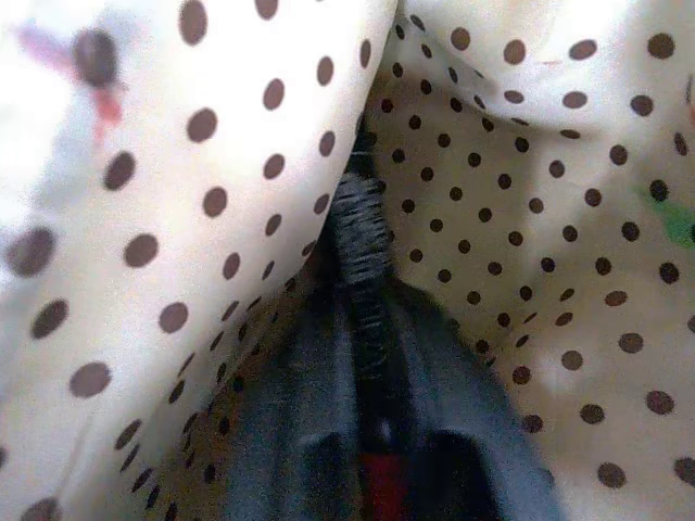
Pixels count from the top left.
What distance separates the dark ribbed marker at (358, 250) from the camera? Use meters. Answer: 0.085
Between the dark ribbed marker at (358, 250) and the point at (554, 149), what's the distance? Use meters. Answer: 0.045
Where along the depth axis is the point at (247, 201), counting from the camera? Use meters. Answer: 0.062
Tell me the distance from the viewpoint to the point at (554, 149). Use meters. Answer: 0.087
